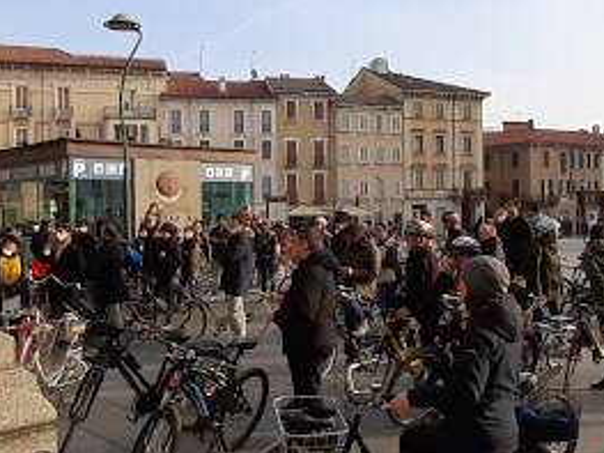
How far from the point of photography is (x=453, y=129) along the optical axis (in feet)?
263

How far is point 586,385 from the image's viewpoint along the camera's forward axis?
941 centimetres

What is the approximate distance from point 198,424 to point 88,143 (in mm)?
24029

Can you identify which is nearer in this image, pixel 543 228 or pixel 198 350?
pixel 198 350

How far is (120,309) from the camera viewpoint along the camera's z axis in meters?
11.9

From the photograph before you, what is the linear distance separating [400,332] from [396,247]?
7237 millimetres

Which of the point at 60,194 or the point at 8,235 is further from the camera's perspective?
the point at 60,194

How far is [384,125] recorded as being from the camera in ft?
253

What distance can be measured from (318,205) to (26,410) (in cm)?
7046

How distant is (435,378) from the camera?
185 inches

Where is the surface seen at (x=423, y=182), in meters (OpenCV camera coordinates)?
(11.09, -4.07, 78.94)

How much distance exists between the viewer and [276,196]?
6829cm

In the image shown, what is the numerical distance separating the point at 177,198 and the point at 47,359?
21.2 m

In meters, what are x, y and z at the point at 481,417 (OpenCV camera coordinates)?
(0.84, 0.90, 4.14)

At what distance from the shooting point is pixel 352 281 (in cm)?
1103

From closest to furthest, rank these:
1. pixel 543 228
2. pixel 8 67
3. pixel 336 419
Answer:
pixel 336 419 < pixel 543 228 < pixel 8 67

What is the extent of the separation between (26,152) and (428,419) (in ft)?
97.4

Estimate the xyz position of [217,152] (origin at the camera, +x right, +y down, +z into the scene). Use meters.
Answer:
(-3.84, -3.31, 37.70)

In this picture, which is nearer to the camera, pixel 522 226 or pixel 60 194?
pixel 522 226

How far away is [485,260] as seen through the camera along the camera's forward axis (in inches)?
171

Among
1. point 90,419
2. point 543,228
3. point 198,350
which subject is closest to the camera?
point 198,350

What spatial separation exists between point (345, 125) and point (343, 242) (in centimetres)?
6340

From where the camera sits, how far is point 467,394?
4.07 metres
